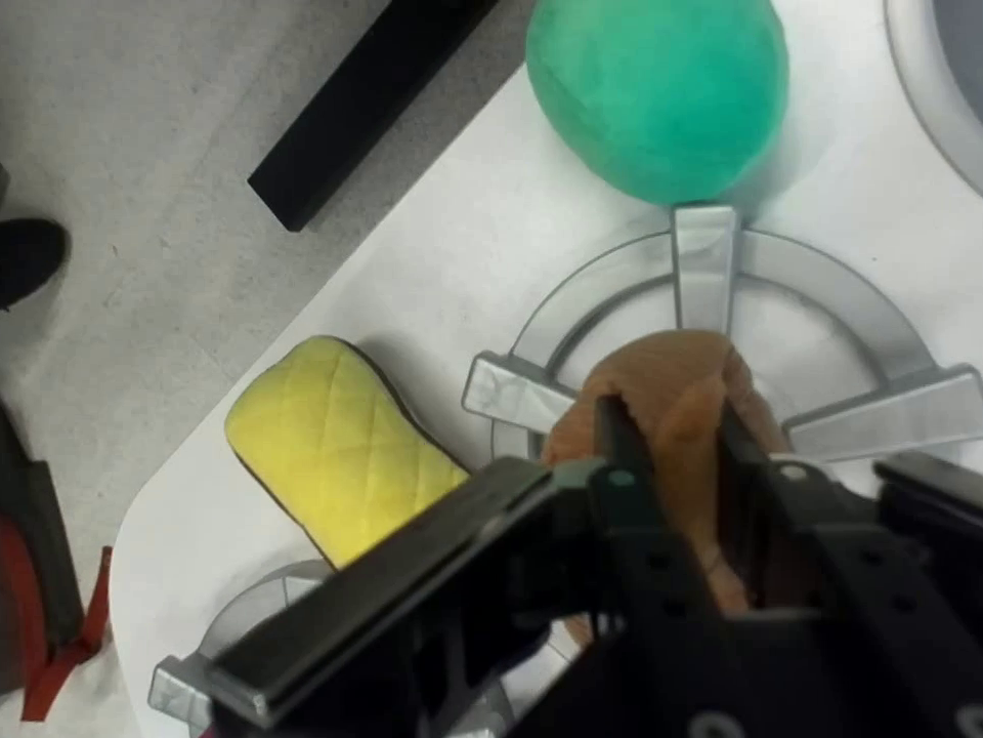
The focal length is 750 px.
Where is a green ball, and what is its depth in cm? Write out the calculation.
Location: (659, 73)
Opposite edges: (539, 101), (785, 101)
Size in pixels = 785 - 539 = 246 px
Actual size ≈ 5.8 cm
Depth = focal length · actual size / size in pixels = 750 · 5.8 / 246 = 17.7 cm
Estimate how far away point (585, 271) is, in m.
0.220
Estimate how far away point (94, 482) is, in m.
0.923
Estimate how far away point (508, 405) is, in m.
0.220
